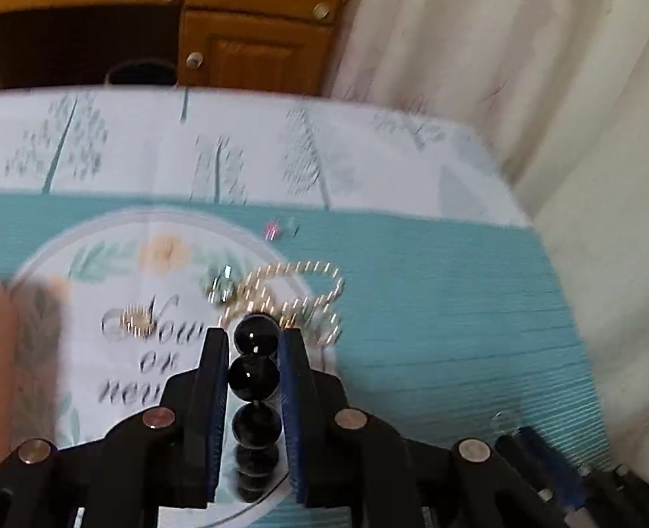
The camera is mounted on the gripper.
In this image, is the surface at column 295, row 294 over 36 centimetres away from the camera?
nope

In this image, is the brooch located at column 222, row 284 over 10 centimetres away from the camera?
yep

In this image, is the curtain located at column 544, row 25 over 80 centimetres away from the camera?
nope

